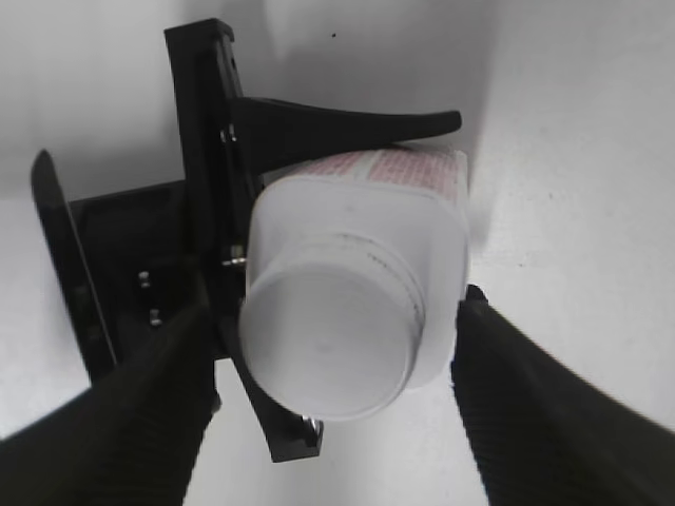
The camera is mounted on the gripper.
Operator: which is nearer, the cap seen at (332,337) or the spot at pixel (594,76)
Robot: The nearer one is the cap seen at (332,337).
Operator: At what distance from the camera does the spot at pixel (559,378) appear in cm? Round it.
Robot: Maybe 9 cm.
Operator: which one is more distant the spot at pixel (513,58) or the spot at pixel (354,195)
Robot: It would be the spot at pixel (513,58).
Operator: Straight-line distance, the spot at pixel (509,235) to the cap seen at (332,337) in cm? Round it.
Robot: Somewhere around 14 cm.
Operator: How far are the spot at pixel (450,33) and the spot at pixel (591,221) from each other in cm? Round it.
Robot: Somewhere around 9 cm.
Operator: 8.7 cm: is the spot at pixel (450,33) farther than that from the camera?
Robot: Yes
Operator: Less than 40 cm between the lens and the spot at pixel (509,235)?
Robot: Yes
